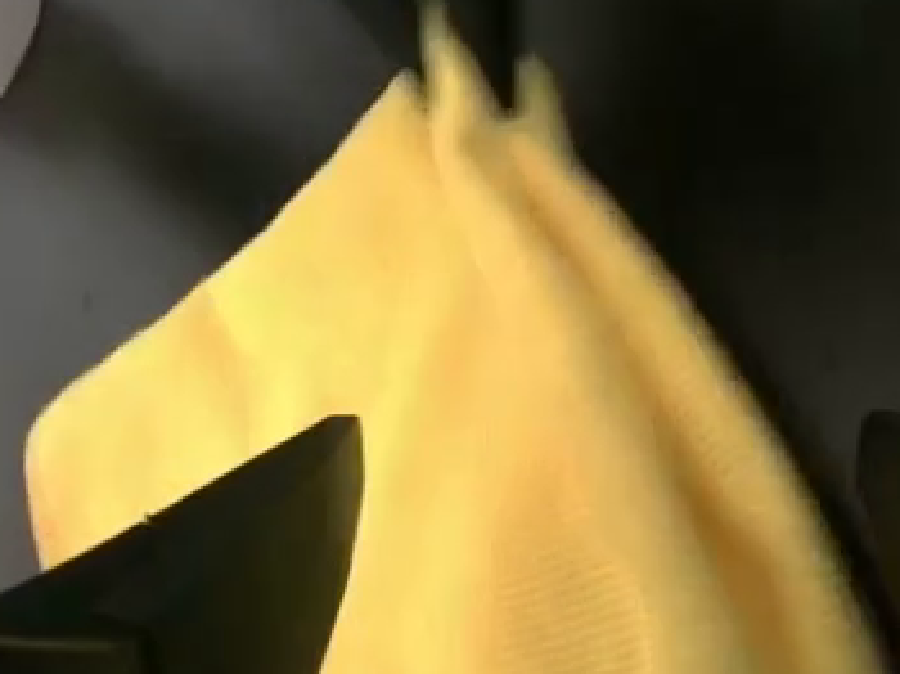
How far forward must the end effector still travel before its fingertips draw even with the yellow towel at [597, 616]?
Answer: 1.2 centimeters
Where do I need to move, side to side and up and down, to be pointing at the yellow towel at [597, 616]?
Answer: left by 0.1 centimeters; down by 3.6 centimeters
